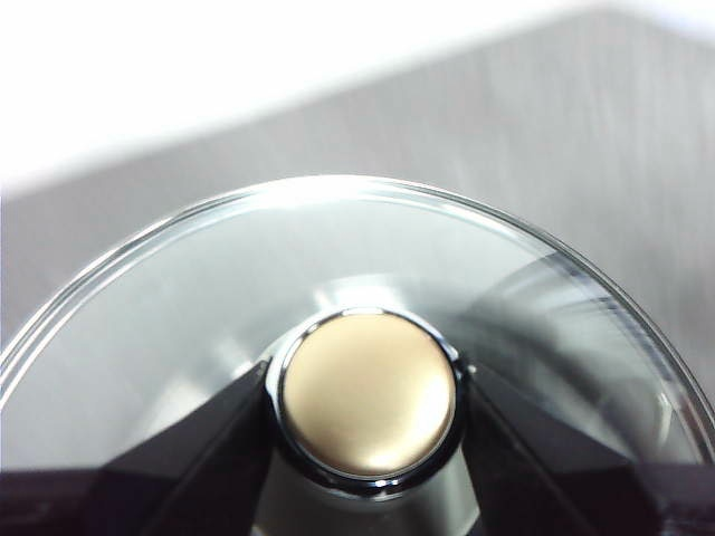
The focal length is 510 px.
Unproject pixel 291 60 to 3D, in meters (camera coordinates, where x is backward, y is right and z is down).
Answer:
(-0.691, -0.102, -0.283)

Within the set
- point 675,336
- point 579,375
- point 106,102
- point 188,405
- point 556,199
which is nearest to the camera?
point 579,375

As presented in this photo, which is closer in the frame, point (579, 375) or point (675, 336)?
point (579, 375)

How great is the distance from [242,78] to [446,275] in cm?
55.8

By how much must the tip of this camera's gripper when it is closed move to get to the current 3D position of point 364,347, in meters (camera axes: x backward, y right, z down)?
(0.027, 0.000, -0.010)

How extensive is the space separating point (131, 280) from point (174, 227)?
0.089 feet

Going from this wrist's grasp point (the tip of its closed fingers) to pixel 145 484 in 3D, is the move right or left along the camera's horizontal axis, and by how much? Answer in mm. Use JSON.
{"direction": "left", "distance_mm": 29}

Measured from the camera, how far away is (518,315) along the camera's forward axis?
197mm

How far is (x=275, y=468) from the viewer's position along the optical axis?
0.382 feet

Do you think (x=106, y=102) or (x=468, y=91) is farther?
(x=468, y=91)

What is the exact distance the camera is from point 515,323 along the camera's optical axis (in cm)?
19.6

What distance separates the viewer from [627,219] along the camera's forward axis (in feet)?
1.709

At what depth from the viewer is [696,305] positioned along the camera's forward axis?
0.444 meters

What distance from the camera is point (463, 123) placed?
656 mm

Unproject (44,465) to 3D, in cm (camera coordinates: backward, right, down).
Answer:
(-29.4, -18.6, 11.4)

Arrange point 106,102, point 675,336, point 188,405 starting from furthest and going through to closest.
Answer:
1. point 106,102
2. point 675,336
3. point 188,405

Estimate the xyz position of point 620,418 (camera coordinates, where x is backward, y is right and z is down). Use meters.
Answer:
(-0.176, 0.088, 0.052)

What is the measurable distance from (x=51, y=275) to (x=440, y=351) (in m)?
0.525

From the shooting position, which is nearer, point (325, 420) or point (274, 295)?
point (325, 420)

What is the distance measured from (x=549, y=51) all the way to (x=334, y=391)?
81.8 cm

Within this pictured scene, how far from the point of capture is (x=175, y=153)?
638 millimetres

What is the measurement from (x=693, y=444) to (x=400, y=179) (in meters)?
0.456

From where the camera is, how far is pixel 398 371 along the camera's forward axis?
10.3cm

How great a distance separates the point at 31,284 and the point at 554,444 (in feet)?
1.829

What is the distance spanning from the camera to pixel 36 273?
0.516 meters

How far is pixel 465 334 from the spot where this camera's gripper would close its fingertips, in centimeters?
7.5

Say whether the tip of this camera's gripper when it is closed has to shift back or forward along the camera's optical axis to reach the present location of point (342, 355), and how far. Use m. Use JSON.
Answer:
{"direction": "back", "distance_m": 0.028}
